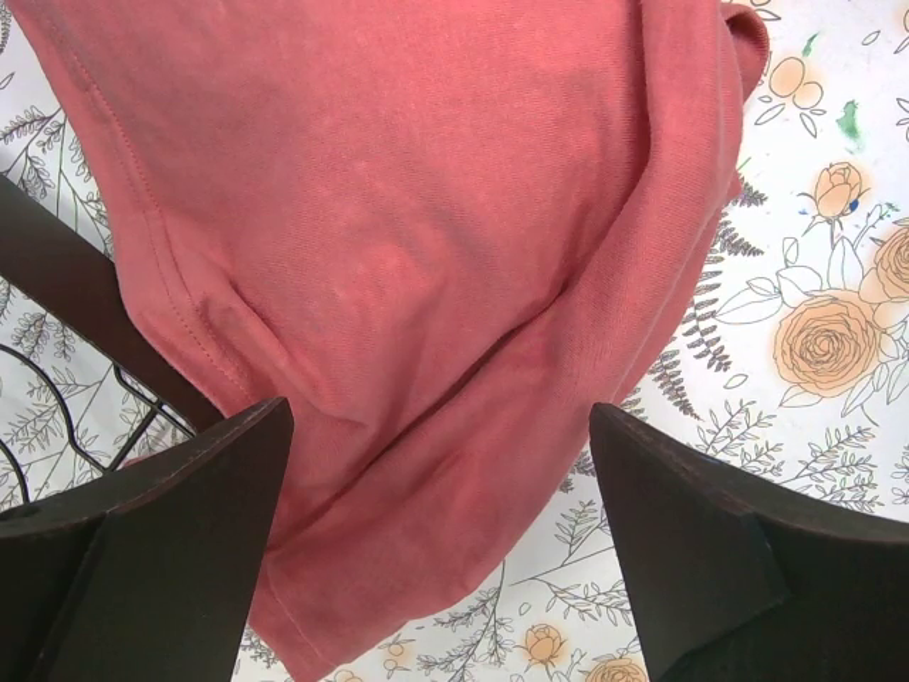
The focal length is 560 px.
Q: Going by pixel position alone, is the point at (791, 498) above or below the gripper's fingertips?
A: Below.
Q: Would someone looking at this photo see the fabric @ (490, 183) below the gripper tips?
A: No.
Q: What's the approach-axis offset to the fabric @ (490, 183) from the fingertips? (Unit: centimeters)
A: ~5.1 cm.
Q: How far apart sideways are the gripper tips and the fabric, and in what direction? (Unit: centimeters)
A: 1.4 cm to the right.
